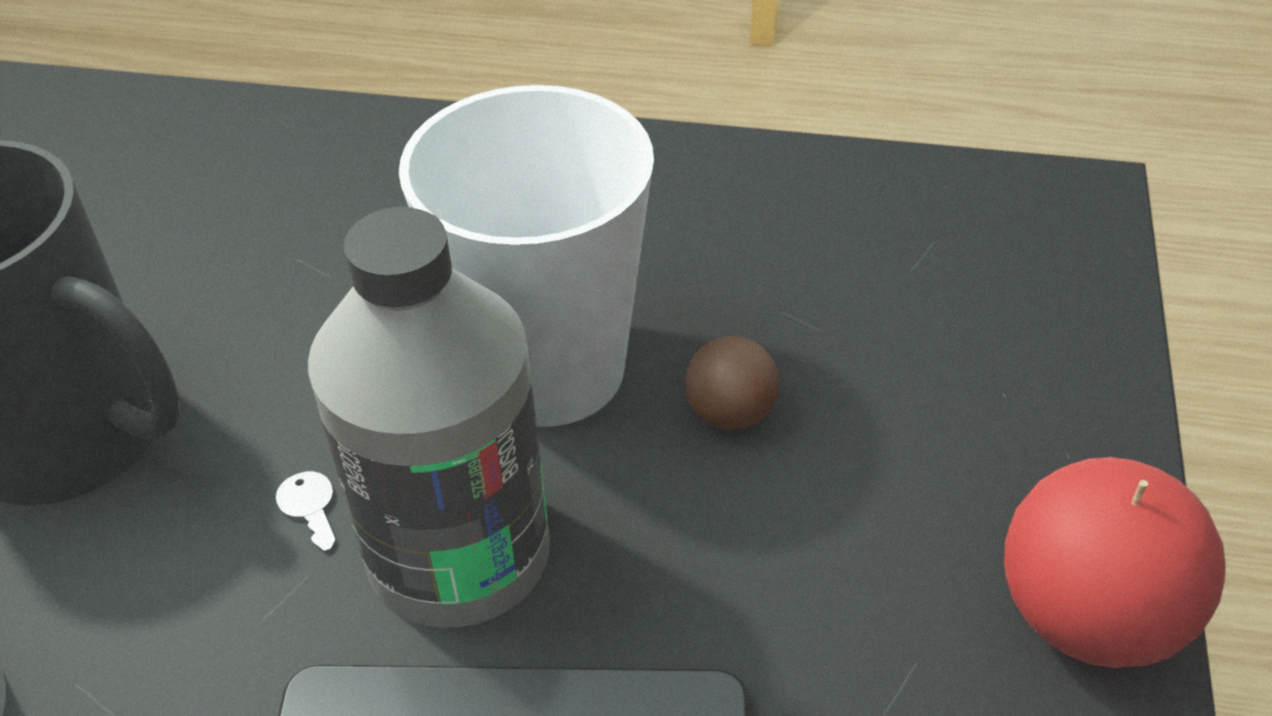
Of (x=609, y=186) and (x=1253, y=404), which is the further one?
(x=1253, y=404)

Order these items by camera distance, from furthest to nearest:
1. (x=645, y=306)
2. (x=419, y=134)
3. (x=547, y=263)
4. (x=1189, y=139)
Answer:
1. (x=1189, y=139)
2. (x=645, y=306)
3. (x=419, y=134)
4. (x=547, y=263)

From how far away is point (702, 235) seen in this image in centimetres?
62.4

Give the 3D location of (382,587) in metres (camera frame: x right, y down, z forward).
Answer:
(-0.090, 0.081, 0.477)

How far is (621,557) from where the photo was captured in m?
0.500

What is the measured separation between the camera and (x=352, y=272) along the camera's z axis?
391 millimetres

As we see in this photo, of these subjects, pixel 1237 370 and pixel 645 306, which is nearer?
pixel 645 306

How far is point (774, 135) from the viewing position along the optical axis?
2.214 feet

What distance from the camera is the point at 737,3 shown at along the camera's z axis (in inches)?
74.52

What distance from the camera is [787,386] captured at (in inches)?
21.95

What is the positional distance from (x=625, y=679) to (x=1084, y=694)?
15.6cm

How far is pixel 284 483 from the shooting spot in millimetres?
524

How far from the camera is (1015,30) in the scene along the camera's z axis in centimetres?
183.0

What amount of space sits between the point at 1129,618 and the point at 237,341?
376 mm

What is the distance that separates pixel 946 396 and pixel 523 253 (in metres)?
0.196

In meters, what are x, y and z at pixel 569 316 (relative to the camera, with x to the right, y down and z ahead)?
(-0.024, -0.015, 0.492)

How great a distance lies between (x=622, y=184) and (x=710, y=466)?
0.115 m
